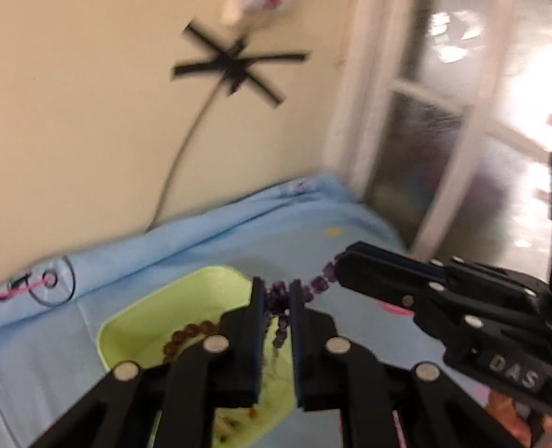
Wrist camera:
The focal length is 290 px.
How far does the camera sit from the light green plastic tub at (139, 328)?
approx. 26.0 centimetres
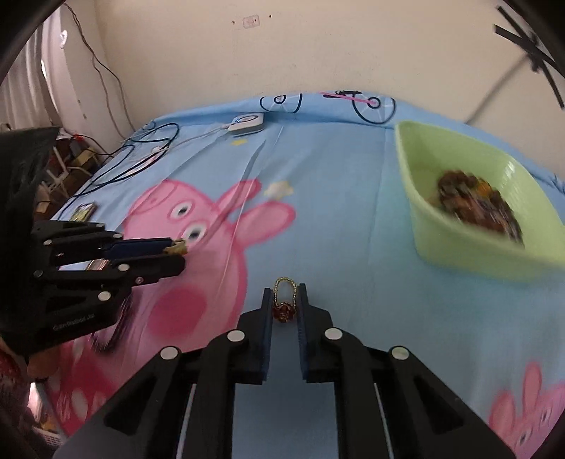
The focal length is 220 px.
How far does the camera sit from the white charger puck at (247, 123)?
approx. 32.1 centimetres
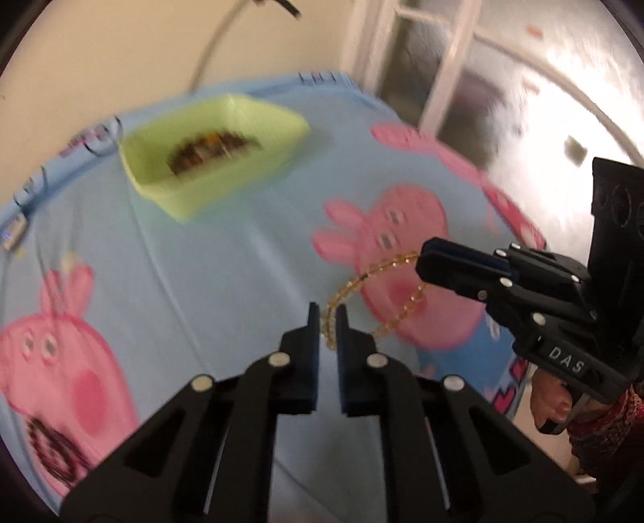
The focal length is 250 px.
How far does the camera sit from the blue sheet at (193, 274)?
approx. 16.7 centimetres
